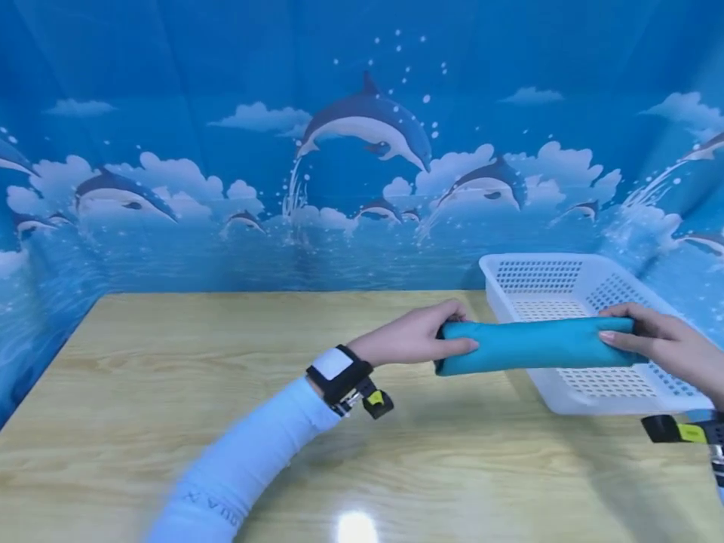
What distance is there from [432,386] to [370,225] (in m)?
0.310

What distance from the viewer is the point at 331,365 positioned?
366 millimetres

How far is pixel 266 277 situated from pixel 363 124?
0.381 metres

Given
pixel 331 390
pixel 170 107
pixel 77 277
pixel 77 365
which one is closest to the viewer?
pixel 331 390

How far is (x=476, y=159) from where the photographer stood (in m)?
0.558

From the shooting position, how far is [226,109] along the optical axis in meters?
0.444

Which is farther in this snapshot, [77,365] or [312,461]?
[77,365]

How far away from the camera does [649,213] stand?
658 millimetres

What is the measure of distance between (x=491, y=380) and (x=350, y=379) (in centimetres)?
33.9

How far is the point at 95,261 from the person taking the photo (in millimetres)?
626

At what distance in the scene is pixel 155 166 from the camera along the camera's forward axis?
49.5 centimetres

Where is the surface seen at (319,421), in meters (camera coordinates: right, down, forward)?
(-0.043, 0.166, 0.354)

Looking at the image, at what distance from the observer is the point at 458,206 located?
24.51 inches

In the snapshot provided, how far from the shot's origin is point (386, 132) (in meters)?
0.498

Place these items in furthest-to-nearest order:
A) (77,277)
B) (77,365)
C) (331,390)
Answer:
(77,277)
(77,365)
(331,390)

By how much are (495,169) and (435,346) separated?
1.150 ft

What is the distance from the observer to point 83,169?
18.97 inches

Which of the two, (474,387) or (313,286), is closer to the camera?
(474,387)

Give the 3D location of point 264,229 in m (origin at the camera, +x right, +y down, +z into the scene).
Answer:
(-0.170, -0.080, 0.606)

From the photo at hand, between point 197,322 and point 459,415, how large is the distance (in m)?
0.485

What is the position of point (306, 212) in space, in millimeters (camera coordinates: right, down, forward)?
(-95, -109, 595)

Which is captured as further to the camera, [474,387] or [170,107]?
[474,387]

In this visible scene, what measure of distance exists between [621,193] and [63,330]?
3.437 feet
